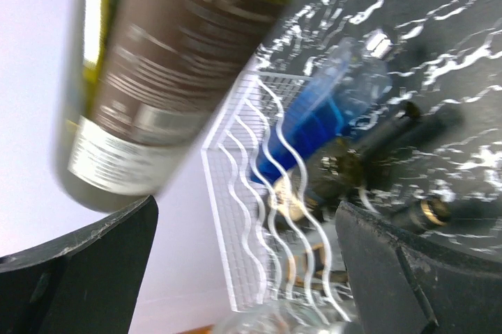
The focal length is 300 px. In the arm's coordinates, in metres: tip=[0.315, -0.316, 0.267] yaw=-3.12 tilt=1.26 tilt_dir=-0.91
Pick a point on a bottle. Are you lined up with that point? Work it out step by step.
Bottle: at (183, 43)
Spot straight below the gripper: (494, 188)
Error right in the picture ≈ 0.030 m, ignoring height (the point only appears left of the landing spot because of the viewpoint)
Error up in the picture ≈ 0.061 m
Picture right, in the arm's axes = (cos(yaw), sin(yaw)) = (cos(-3.12), sin(-3.12)) = (-1.000, -0.022)
Picture up, in the arm's axes = (-sin(yaw), cos(yaw)) = (0.022, -1.000)
Move = error right · picture right + error up · picture up = 0.030 · (-1.000, -0.022) + 0.061 · (0.022, -1.000) = (-0.029, -0.062) m
Target = tip + move = (0.315, -0.316) + (-0.029, -0.062) = (0.286, -0.378) m
Length of the move = √((-0.029)² + (-0.062)²) = 0.068 m
Lined up (within 0.02 m)? 0.068 ≥ 0.02, so no
